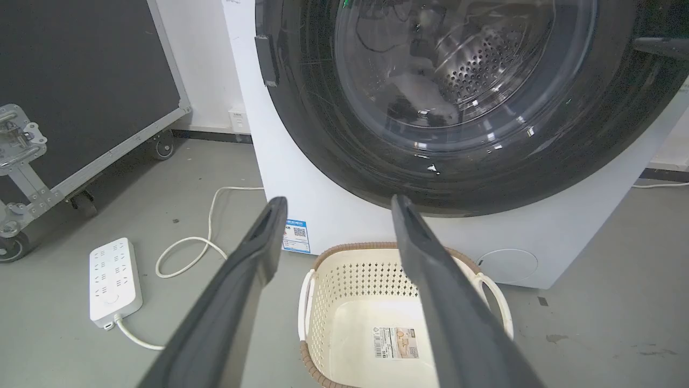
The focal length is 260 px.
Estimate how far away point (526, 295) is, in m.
0.567
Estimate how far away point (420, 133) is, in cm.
42.3
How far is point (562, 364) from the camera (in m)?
0.459
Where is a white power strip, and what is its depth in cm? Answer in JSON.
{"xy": [115, 298], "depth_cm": 56.0}
